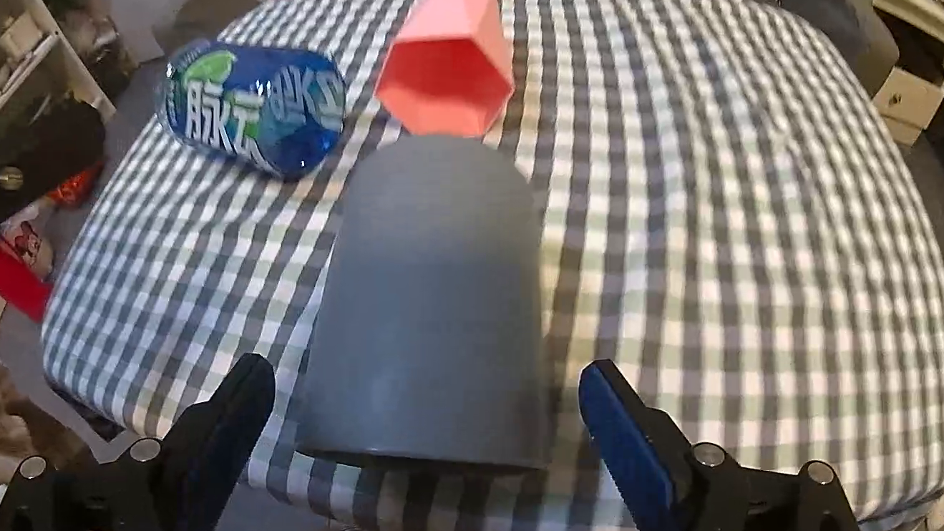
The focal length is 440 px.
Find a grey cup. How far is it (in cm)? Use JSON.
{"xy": [429, 305], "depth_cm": 10.9}
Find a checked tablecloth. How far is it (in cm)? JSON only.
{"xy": [716, 205], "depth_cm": 18.1}
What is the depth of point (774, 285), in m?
0.15
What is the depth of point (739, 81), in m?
0.21
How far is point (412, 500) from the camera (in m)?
0.14
